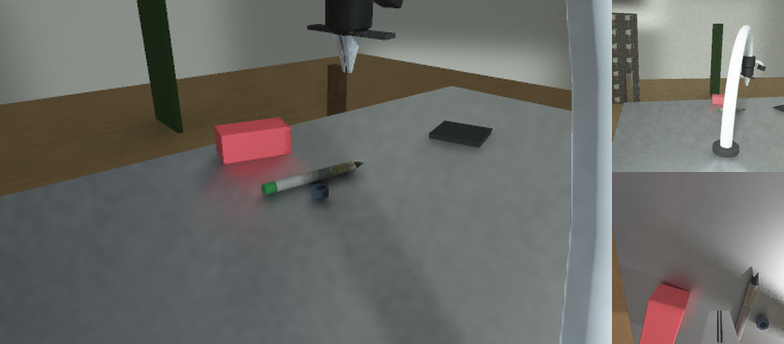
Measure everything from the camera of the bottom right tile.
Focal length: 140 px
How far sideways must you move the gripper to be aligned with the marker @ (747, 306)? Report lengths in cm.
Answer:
4.5 cm to the right.
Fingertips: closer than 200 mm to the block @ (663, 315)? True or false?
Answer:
True.
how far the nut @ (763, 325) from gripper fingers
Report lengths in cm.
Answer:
That's about 18.5 cm.
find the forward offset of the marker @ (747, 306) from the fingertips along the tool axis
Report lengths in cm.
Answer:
9.9 cm more.
